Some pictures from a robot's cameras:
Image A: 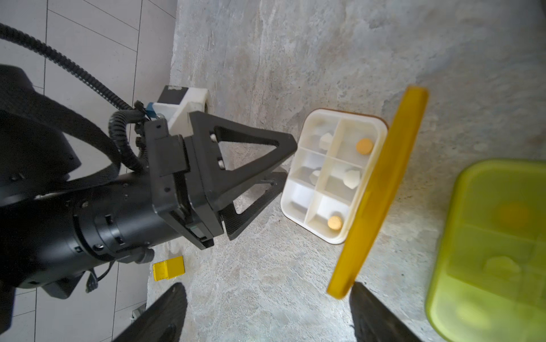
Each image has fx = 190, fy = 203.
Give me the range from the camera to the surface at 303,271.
19.0 centimeters

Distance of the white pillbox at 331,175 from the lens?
16.3 centimeters

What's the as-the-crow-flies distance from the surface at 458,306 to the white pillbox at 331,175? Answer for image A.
10.3 centimeters

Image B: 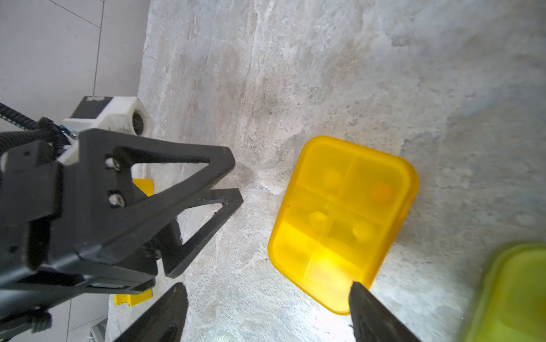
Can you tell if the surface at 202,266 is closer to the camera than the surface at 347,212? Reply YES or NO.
NO

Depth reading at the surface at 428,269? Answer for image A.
12.8 centimeters

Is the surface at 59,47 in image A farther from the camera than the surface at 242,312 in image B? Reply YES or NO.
YES

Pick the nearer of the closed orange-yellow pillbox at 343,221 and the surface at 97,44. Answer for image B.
the closed orange-yellow pillbox at 343,221

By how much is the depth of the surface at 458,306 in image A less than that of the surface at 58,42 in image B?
21.0 centimeters

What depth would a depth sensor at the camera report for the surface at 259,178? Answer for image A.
12.9 centimeters

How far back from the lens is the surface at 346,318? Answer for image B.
13.6 centimeters

